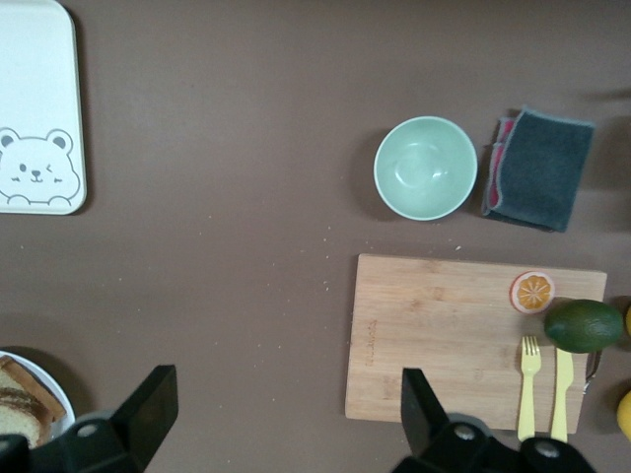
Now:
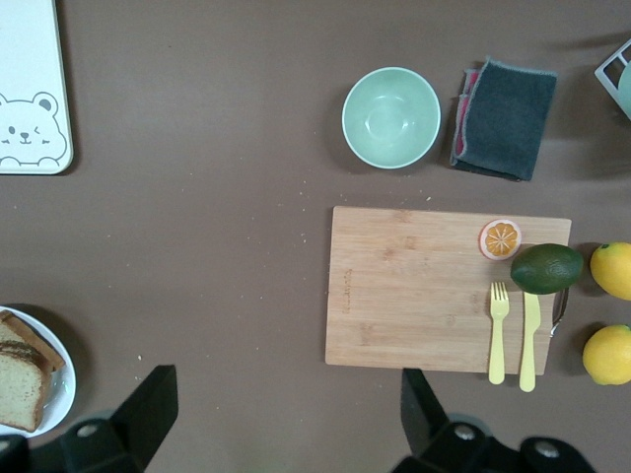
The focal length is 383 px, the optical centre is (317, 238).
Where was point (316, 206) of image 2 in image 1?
[341, 253]
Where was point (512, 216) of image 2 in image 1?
[545, 268]
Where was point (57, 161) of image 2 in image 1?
[69, 200]
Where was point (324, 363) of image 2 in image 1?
[344, 416]
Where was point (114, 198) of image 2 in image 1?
[128, 240]
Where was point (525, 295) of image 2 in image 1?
[557, 350]
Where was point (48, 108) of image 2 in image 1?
[63, 146]
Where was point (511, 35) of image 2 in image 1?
[546, 84]
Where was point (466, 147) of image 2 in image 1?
[502, 198]
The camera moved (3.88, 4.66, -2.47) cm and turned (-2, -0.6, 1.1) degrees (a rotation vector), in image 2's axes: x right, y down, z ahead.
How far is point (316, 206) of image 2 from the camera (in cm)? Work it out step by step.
In image 1: (341, 253)
Lens distortion: small
Without the rotation = (341, 253) rotated by (2, 0.6, -1.1) degrees = (345, 239)
Disparity in y = 239 - 206 = 33 px
Pixels from centre = 239 - 238 = 1 px
Depth = (focal length * move down - pixels from centre * move ahead) / disparity = (383 * 4.66 - 1 * (-2.47)) / 33 = (1784.78 - (-2.47)) / 33 = 1787.25 / 33 = 54.2 cm
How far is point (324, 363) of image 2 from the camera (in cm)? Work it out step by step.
In image 1: (344, 416)
Lens distortion: small
Without the rotation = (344, 416) rotated by (2, 0.6, -1.1) degrees = (351, 400)
Disparity in y = 400 - 363 = 37 px
Pixels from centre = 400 - 238 = 162 px
Depth = (focal length * move down - pixels from centre * move ahead) / disparity = (383 * 4.66 - 162 * (-2.47)) / 37 = (1784.78 - (-400.14)) / 37 = 2184.92 / 37 = 59.1 cm
